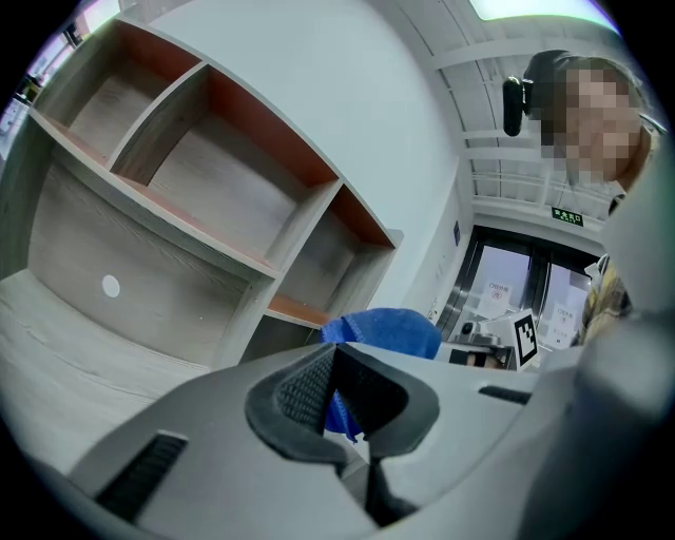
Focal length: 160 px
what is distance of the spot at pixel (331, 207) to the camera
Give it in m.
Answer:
Estimated at 0.409 metres.
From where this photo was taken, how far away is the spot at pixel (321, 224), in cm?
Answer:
About 43.0 centimetres from the camera.
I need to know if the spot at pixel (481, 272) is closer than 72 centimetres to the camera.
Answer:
No.
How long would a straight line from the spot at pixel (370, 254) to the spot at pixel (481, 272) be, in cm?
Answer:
Estimated: 208.4 centimetres.
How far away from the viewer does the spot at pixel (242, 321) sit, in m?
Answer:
I'd say 0.284 metres.
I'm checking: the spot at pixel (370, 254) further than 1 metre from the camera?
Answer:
No.
